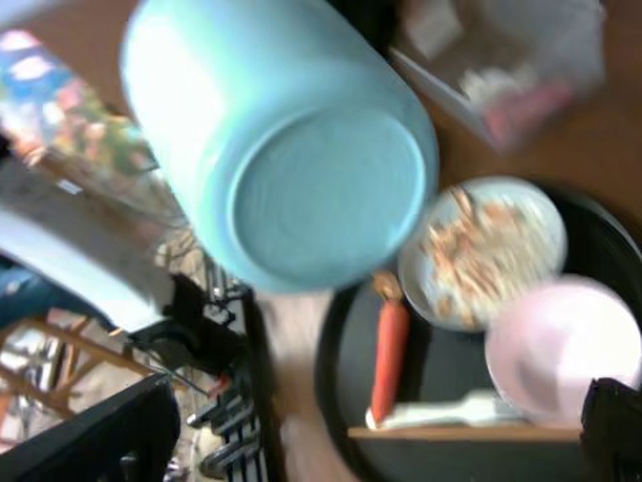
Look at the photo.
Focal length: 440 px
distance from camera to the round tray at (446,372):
438 mm
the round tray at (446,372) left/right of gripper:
right
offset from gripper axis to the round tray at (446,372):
right: 63 mm, down: 232 mm
